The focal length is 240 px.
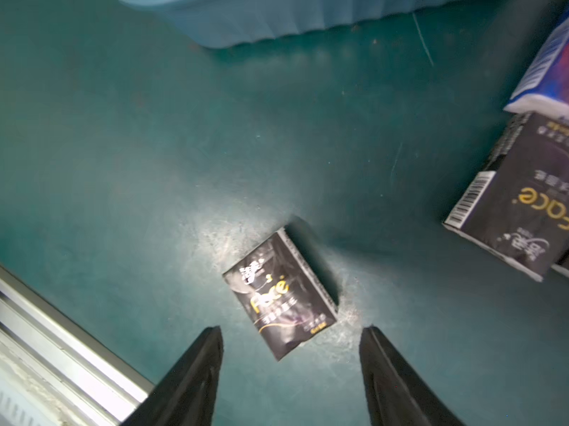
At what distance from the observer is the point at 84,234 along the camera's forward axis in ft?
0.698

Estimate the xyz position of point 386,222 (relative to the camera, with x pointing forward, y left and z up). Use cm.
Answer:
(15.5, -6.5, -0.6)

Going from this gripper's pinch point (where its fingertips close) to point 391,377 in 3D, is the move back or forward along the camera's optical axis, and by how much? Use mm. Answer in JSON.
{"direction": "back", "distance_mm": 20}

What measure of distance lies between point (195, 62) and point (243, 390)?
23.8cm

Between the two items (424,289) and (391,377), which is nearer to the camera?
(391,377)

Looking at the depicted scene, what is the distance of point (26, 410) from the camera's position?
0.798 feet

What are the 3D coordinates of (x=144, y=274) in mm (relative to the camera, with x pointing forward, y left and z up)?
(201, 119, -49)

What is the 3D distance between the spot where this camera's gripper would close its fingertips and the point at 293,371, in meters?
0.100

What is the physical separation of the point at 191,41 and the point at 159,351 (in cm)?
23.5

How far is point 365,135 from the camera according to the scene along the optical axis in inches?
6.07

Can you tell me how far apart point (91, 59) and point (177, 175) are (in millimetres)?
123

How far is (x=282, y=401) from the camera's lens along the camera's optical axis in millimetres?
180

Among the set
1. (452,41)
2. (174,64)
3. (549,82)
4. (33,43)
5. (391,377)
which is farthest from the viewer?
(33,43)

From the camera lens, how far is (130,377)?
0.695 feet

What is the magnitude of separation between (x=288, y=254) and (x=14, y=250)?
0.949 feet

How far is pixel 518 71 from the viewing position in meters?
0.135

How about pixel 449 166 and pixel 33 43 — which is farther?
pixel 33 43

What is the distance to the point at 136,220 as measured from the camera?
199mm

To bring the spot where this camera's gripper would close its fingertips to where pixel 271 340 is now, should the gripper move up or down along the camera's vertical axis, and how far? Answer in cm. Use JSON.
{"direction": "down", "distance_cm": 2.4}

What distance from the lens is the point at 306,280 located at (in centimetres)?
14.4

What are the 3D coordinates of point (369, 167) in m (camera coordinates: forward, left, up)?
(0.155, -0.054, 0.027)

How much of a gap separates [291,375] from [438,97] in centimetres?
19.9

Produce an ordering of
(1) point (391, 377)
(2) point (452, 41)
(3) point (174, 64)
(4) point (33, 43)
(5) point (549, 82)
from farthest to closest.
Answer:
(4) point (33, 43) → (3) point (174, 64) → (2) point (452, 41) → (5) point (549, 82) → (1) point (391, 377)

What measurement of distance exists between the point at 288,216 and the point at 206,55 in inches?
4.97

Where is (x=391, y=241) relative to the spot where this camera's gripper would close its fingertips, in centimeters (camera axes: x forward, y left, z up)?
(6.0, -7.0, 3.3)

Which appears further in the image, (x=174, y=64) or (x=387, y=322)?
(x=174, y=64)

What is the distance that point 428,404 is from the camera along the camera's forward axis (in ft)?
0.205
